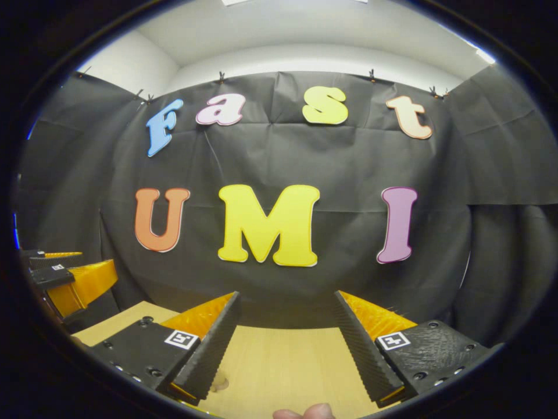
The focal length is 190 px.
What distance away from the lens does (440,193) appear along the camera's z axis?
0.54m

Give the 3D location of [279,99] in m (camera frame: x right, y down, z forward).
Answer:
(-0.005, -0.541, 0.675)

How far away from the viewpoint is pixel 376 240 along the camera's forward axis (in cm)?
56.2

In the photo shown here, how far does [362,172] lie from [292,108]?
0.41m

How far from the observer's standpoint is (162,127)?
2.334ft

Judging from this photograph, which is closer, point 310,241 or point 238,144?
point 310,241

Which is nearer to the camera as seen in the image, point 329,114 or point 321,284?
point 321,284

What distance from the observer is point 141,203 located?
2.163 feet

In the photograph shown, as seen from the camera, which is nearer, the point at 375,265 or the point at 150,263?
the point at 375,265

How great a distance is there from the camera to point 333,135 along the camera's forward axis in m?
0.64

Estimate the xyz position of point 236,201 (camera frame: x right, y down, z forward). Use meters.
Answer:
(-0.147, -0.031, 0.639)

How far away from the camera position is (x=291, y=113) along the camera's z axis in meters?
0.66

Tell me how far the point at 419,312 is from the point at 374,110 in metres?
1.02

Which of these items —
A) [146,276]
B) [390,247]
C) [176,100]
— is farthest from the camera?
[176,100]

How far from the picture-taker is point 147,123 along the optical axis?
0.73 metres

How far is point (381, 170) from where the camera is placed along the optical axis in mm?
594

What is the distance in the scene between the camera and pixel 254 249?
61.1cm

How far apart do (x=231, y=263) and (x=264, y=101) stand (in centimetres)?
76.1

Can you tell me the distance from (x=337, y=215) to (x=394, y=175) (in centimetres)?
28.4

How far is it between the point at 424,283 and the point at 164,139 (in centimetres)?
134.0

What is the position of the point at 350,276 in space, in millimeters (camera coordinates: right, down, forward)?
(241, 257, 565)

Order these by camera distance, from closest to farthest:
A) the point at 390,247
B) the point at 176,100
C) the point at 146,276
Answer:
the point at 390,247, the point at 146,276, the point at 176,100

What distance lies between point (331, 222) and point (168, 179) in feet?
2.15
